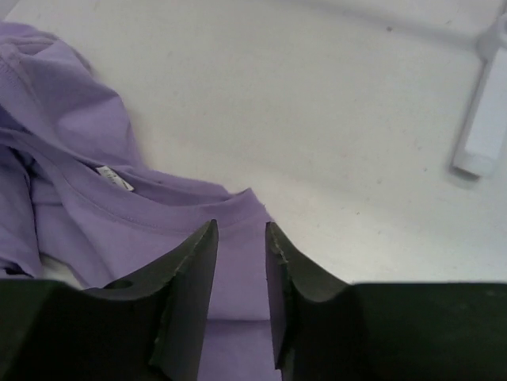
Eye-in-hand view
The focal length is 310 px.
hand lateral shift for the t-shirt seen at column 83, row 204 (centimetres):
left by 12.3
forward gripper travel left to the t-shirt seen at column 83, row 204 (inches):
2.4
